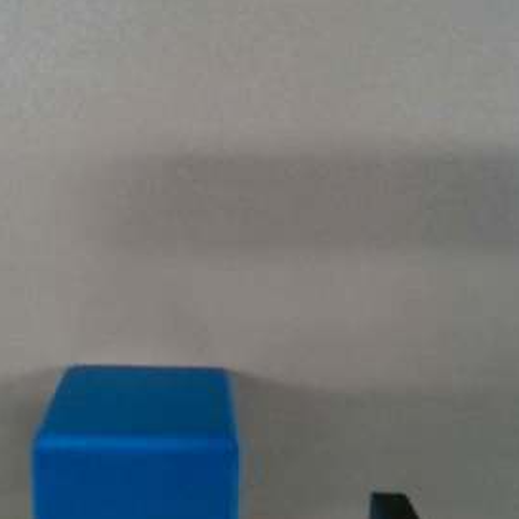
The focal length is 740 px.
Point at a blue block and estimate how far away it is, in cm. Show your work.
Position in the image: (134, 458)
Endpoints: (33, 491), (237, 491)
Span in pixels = 237 - 33 = 204 px
True span ~ 4.9 cm
Depth = focal length * true span / span in pixels = 740 * 4.9 / 204 = 17.8 cm
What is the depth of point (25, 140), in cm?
20.8
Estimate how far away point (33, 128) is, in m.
0.208
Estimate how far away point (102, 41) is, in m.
0.204
